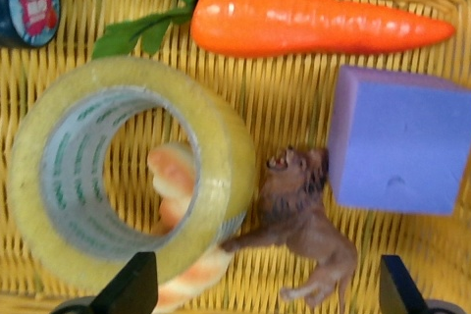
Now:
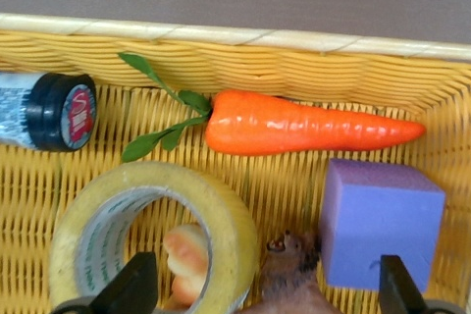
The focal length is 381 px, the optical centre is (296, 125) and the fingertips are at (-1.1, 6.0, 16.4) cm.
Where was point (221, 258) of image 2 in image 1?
[211, 169]
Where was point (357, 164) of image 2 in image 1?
[373, 71]
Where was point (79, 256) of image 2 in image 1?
[45, 169]
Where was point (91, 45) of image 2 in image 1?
out of view
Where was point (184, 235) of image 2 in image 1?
[171, 152]
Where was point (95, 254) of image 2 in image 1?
[66, 169]
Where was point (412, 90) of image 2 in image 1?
out of view
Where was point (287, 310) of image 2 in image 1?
[290, 237]
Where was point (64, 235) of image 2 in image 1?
[25, 143]
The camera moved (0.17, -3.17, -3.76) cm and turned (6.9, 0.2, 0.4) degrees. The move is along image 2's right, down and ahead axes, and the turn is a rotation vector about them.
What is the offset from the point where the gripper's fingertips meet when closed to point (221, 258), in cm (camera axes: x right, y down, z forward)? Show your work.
Same point in image 1: (211, 169)
Lens distortion: small
Corrected for the turn = (211, 169) rotated by (-6.9, -0.2, -0.4) degrees = (208, 217)
Disparity in y = 217 - 258 = -41 px
Pixels from centre = 217 - 125 = 92 px
Depth = (focal length * move down - pixels from centre * move ahead) / disparity = (381 * (-3.17) - 92 * (-3.76)) / (-41) = (-1207.77 - (-345.92)) / (-41) = -861.85 / (-41) = 21.0 cm
Right of the camera = (x - centre x) * depth / focal length = (221 - 296) * 21.0 / 381 = -4.1 cm
Down from the camera = (y - centre y) * depth / focal length = (258 - 125) * 21.0 / 381 = 7.3 cm
From the fingertips = (right, down, depth) - fingertips = (-4.1, 7.3, 21.0) - (-1.1, 6.0, 16.4) = (-3.0, 1.3, 4.6) cm
Between the fingers? no
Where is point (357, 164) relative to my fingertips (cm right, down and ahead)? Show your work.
Same point in image 1: (373, 71)
Lens distortion: small
Corrected for the turn = (373, 71) rotated by (-6.9, -0.2, -0.4) degrees = (371, 117)
Disparity in y = 117 - 164 = -47 px
Pixels from centre = 117 - 125 = -8 px
Depth = (focal length * move down - pixels from centre * move ahead) / disparity = (381 * (-3.17) - (-8) * (-3.76)) / (-47) = (-1207.77 - 30.08) / (-47) = -1237.85 / (-47) = 26.3 cm
Right of the camera = (x - centre x) * depth / focal length = (357 - 296) * 26.3 / 381 = 4.2 cm
Down from the camera = (y - centre y) * depth / focal length = (164 - 125) * 26.3 / 381 = 2.7 cm
From the fingertips = (right, down, depth) - fingertips = (4.2, 2.7, 26.3) - (-1.1, 6.0, 16.4) = (5.3, -3.3, 9.9) cm
Between the fingers? no
